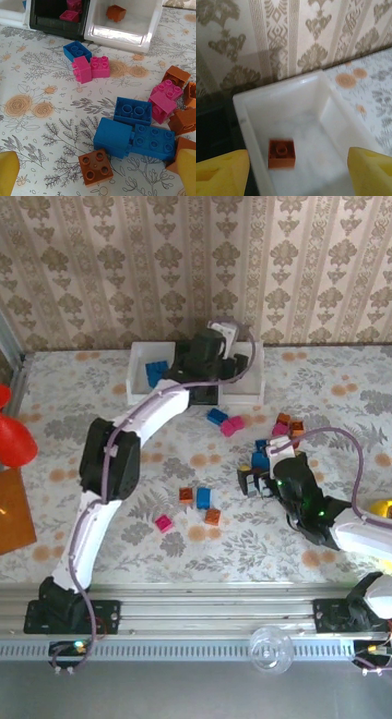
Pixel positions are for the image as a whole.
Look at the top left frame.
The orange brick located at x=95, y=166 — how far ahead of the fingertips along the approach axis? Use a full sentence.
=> Along the tool axis, the orange brick located at x=95, y=166 sits beyond the tool tip by 5.6 centimetres.
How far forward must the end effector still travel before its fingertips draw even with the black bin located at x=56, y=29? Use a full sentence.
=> The approach-axis offset between the TCP and the black bin located at x=56, y=29 is 27.2 centimetres.
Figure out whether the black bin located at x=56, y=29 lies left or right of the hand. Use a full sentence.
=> To grasp the black bin located at x=56, y=29, the jaws have to slide left.
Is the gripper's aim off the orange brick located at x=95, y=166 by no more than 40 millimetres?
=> Nope
